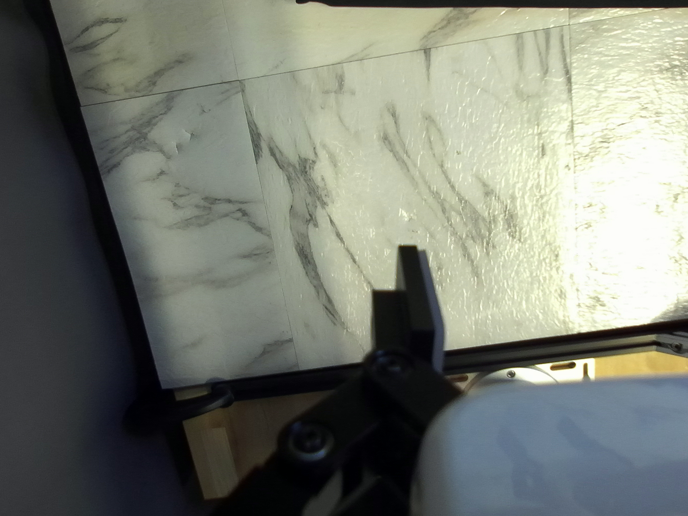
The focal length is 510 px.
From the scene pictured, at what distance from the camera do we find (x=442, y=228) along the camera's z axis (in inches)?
20.57

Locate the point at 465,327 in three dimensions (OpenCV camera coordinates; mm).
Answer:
(130, 75, 551)

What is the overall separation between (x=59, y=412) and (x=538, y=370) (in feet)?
1.567

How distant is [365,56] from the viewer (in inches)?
18.95

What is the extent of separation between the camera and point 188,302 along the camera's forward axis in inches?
21.77

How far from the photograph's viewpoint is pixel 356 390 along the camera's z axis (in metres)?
0.102

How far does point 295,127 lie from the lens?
501 mm

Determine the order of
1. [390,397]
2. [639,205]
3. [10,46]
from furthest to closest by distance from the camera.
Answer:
[639,205]
[10,46]
[390,397]

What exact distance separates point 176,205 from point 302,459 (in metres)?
0.474

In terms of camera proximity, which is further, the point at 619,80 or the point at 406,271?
the point at 619,80

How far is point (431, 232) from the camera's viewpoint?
1.720ft

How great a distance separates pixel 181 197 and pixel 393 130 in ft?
0.725

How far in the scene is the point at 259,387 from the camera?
0.568 meters

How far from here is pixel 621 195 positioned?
0.506 m

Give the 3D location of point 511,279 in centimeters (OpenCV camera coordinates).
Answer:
(17.5, 2.2, 53.4)

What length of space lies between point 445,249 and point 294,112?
7.97 inches

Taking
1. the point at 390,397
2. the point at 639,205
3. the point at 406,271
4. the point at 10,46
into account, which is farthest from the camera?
the point at 639,205

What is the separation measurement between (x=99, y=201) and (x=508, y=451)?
0.538 m

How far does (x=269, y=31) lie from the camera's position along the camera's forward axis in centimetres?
47.8

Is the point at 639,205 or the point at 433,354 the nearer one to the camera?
the point at 433,354

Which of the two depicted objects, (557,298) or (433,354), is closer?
(433,354)

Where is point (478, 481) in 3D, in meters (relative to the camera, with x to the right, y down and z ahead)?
(0.017, 0.028, 0.064)

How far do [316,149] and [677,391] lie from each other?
45.5 centimetres
